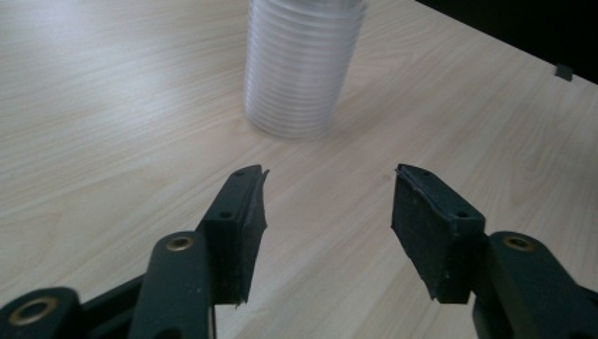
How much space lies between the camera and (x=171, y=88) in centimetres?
24.2

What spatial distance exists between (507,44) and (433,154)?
0.338 meters

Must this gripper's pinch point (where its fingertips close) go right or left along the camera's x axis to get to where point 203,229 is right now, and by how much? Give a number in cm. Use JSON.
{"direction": "left", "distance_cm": 3.3}

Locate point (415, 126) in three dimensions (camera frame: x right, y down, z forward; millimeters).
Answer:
(102, -38, 269)

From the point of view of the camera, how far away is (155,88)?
23.9 cm

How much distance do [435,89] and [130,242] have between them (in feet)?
1.003

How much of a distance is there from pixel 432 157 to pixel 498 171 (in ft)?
0.189

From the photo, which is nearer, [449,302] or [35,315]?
[35,315]

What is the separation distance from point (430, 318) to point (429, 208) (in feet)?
0.355

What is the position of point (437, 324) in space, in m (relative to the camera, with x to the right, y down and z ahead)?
(0.071, 0.079, 0.156)

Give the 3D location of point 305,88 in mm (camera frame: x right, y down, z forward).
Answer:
(4, -52, 195)

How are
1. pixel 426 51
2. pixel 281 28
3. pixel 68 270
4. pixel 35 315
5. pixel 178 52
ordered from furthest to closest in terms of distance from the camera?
pixel 426 51
pixel 178 52
pixel 281 28
pixel 68 270
pixel 35 315

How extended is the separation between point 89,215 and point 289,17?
0.149 m

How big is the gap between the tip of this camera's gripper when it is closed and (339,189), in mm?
92

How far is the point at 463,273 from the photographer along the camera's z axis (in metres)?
0.073

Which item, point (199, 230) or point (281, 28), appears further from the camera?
point (281, 28)

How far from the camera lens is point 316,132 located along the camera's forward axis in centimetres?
22.7

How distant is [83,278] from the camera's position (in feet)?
0.460

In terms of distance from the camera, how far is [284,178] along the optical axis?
20.1 cm

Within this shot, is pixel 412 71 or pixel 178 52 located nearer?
pixel 178 52

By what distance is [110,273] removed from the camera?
0.144 meters

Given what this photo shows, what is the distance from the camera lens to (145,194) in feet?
0.575

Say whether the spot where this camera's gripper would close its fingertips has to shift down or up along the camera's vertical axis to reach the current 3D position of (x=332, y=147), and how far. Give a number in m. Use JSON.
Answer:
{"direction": "up", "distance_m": 0.024}

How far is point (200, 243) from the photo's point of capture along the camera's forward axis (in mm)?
69

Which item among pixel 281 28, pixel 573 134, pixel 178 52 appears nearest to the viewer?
pixel 281 28

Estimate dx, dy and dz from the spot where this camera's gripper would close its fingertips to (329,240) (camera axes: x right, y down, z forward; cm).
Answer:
(0.8, 3.3, 6.3)

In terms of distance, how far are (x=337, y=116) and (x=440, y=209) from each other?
7.48 inches
